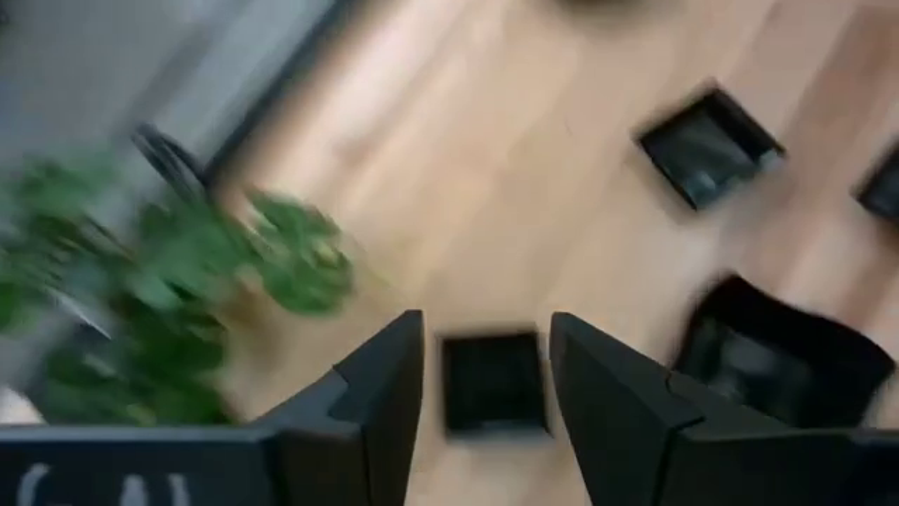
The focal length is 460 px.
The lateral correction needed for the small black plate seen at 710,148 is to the right.
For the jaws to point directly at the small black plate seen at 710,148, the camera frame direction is up.
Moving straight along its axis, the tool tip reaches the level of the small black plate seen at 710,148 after 182 mm.
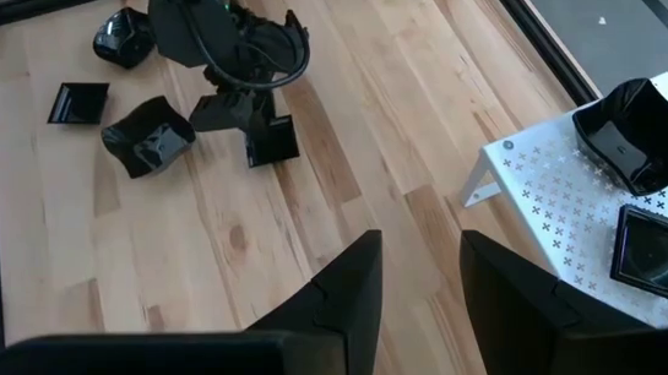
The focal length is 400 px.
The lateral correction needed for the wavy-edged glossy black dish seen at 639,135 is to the right.
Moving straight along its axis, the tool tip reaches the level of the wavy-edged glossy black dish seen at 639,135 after 247 mm.
